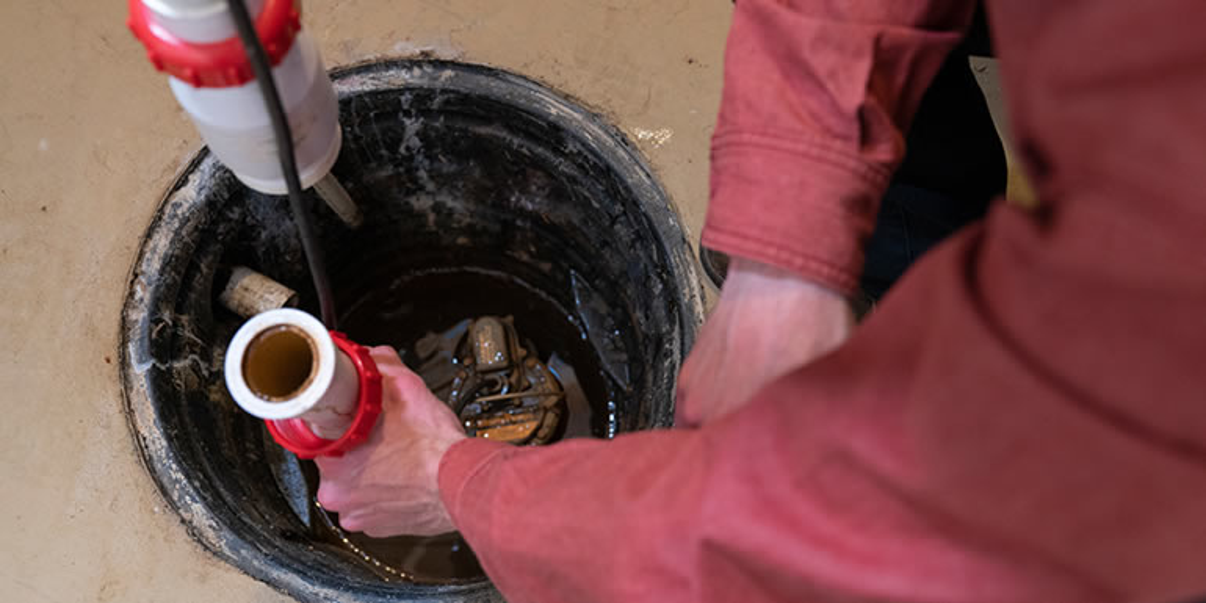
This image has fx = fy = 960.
Is it the case that the point at (x=854, y=458) is closer to the camera than the sleeve cuff at (x=793, y=207)? -> Yep
which one is more distant the point at (x=758, y=434) or the point at (x=1198, y=104) -> point at (x=758, y=434)
Taking depth into account, what's the distance between the point at (x=224, y=44) and the sleeve cuff at (x=793, y=207), in mm? -> 340
What distance separates the point at (x=224, y=44) from the camera, in mm? -> 513
Please estimate how far the point at (x=854, y=458) lies from the point at (x=758, y=434). Use mm. -> 52
